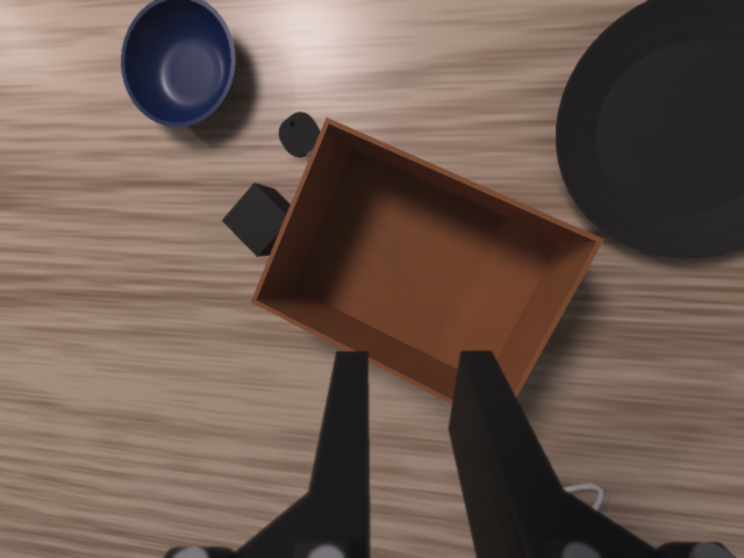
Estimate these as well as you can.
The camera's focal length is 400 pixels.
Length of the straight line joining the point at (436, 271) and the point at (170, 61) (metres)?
About 0.243 metres.

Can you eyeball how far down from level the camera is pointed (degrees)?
About 79°.

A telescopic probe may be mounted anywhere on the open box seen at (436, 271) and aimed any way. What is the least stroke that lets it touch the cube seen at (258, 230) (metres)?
About 0.007 metres.

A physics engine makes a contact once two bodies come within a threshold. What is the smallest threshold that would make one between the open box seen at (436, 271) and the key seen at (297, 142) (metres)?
About 0.006 metres.

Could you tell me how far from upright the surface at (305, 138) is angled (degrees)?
About 90°.

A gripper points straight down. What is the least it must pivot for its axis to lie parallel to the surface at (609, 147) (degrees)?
About 90°.

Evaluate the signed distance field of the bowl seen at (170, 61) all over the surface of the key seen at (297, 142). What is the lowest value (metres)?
About 0.038 metres.

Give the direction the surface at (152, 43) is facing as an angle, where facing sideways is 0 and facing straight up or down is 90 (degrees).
About 46°.

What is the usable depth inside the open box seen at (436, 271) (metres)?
About 0.060 metres.

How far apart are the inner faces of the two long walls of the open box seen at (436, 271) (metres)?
About 0.107 metres.

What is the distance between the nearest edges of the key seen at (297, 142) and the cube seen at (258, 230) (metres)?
About 0.027 metres.

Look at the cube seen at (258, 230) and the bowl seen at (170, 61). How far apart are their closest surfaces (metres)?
About 0.059 metres.

